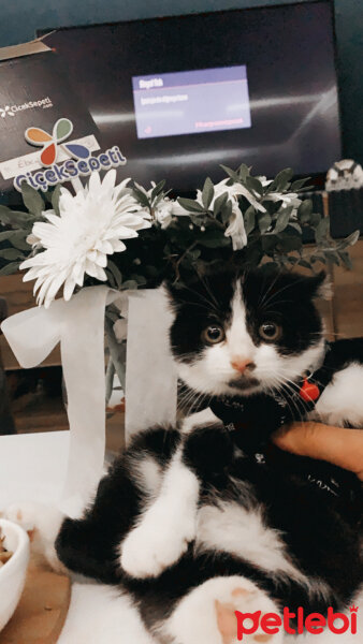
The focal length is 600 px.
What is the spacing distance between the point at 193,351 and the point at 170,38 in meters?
2.53

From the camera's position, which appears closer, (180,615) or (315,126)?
(180,615)

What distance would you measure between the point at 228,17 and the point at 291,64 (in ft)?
1.15

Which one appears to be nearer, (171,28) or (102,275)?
(102,275)

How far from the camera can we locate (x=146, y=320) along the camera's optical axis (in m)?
0.59

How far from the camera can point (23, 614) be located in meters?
0.48

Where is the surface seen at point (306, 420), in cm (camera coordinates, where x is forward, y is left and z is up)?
(50, -11, -8)

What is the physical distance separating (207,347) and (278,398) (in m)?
0.07

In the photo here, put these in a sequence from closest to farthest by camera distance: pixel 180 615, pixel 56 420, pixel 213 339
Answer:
1. pixel 180 615
2. pixel 213 339
3. pixel 56 420

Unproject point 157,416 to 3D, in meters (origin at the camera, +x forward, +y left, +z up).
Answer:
(0.59, 0.02, -0.09)

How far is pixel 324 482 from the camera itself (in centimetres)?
47

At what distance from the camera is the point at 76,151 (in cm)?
66

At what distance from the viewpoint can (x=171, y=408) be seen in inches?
22.9

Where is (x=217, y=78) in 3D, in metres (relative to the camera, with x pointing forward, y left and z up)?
(2.70, -0.16, 1.10)

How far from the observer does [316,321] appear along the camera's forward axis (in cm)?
50

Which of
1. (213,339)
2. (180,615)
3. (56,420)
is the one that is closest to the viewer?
(180,615)

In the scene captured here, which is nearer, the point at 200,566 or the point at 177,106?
the point at 200,566

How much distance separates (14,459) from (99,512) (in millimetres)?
320

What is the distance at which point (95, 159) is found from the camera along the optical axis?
67 cm

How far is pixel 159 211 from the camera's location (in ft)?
1.99

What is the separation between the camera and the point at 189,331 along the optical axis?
50cm

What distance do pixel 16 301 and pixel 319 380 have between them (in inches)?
82.9

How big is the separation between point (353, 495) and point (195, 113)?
8.26 feet
